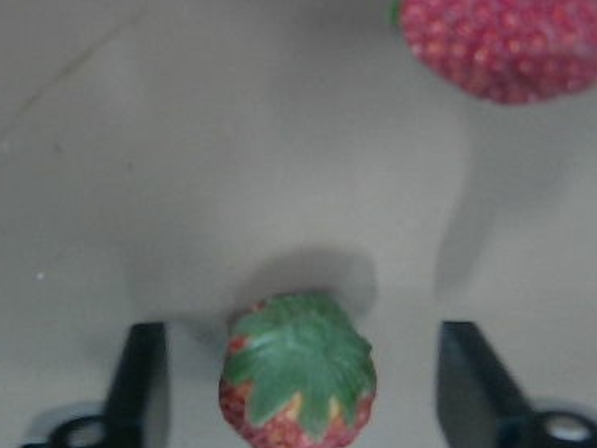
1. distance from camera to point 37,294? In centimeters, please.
Roughly 13.8 centimeters.
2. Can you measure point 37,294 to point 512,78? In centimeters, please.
~9.2 centimeters
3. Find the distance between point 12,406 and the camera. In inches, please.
Roughly 6.3 inches from the viewpoint.
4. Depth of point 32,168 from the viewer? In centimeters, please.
That's 11.9 centimeters.
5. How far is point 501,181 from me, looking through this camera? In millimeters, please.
It's roughly 148 millimeters from the lens.
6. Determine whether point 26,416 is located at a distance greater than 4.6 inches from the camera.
Yes
